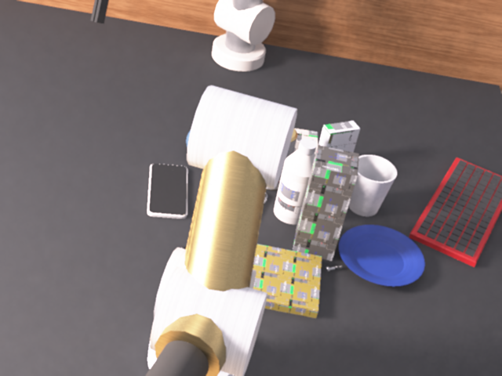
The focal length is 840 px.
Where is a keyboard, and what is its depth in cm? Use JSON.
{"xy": [461, 212], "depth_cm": 164.8}
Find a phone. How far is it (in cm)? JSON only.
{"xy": [168, 191], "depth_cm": 156.7}
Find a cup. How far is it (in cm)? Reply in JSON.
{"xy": [370, 190], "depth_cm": 156.3}
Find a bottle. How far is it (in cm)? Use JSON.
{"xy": [295, 182], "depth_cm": 150.3}
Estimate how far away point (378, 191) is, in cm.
156.5
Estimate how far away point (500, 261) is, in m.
1.57
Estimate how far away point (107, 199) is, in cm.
153.6
